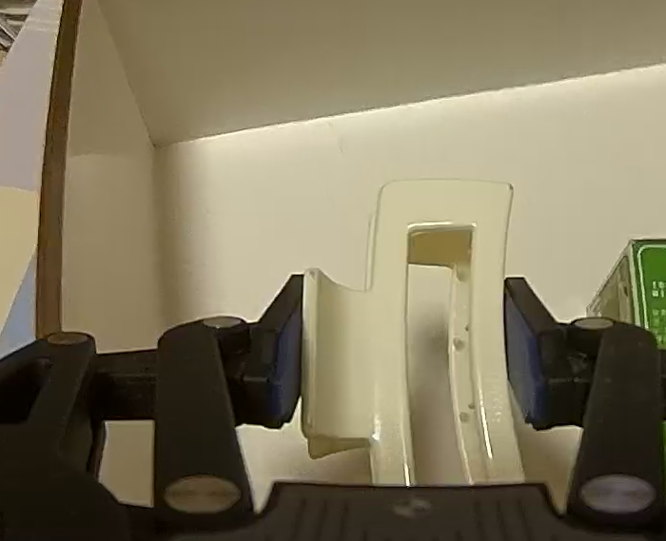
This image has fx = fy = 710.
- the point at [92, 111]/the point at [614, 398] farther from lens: The point at [92, 111].
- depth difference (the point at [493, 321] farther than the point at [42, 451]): 0.072 metres.
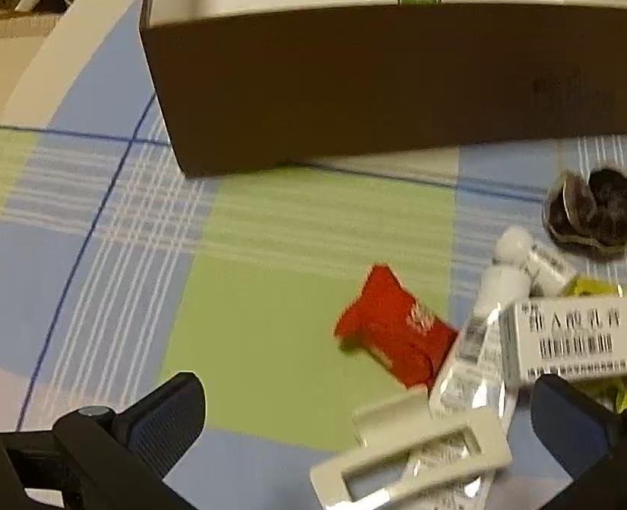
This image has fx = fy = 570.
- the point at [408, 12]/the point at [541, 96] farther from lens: The point at [541, 96].
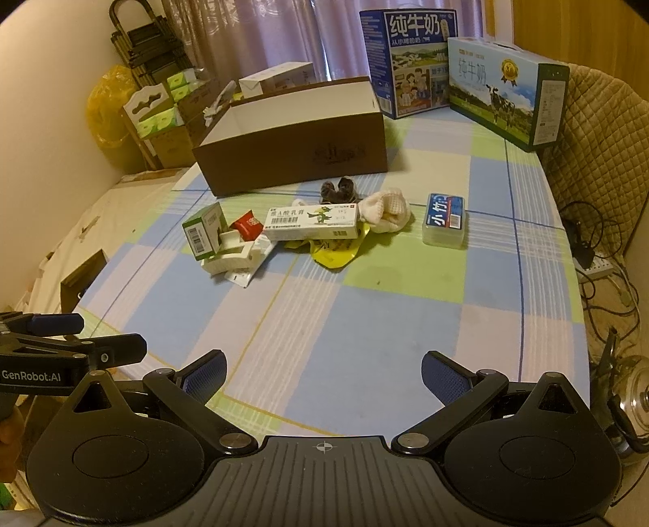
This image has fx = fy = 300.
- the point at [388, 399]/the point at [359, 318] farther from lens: The point at [359, 318].
